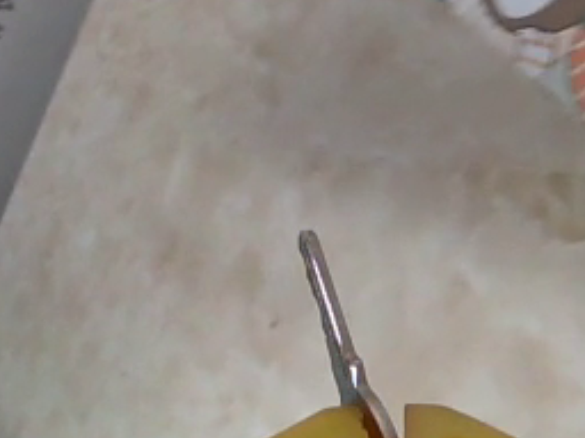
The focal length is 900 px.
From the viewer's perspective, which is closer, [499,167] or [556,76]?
[556,76]

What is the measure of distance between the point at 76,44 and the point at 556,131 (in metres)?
0.483

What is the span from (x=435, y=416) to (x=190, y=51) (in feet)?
1.463

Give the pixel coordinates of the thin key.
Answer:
[334,329]

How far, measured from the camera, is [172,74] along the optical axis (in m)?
0.525

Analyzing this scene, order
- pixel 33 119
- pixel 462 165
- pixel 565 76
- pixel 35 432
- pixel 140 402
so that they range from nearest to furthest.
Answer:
pixel 565 76
pixel 462 165
pixel 140 402
pixel 35 432
pixel 33 119

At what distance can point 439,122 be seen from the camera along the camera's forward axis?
1.057 feet

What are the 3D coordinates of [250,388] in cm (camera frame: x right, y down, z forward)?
(-1.6, 6.7, 37.1)

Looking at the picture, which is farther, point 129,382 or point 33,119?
point 33,119

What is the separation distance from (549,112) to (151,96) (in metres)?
0.307

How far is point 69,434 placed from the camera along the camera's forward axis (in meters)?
0.489

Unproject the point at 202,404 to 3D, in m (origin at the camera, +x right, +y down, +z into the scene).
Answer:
(-0.037, 0.078, 0.396)

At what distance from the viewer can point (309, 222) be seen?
0.371m

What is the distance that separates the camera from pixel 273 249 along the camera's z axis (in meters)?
0.386

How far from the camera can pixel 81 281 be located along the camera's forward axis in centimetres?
53.7

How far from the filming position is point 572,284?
25.7 cm

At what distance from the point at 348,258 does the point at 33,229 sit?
0.346 m

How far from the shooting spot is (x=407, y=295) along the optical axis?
1.021ft
